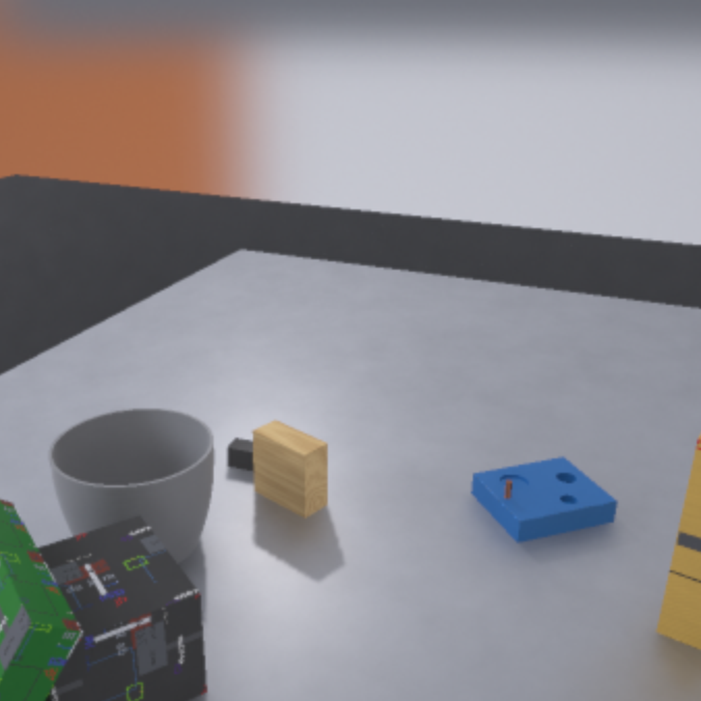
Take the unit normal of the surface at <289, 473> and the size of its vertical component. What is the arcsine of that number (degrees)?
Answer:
0
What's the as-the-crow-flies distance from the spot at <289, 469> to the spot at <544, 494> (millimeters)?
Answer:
210
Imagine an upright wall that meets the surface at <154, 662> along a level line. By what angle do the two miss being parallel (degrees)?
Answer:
0
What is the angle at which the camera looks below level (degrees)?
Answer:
23
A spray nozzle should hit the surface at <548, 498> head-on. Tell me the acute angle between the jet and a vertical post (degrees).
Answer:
0
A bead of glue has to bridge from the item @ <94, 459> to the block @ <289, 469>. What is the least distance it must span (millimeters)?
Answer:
51
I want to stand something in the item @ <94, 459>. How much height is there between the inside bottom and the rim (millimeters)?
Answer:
84
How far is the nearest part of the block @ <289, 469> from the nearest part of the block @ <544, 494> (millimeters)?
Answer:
126
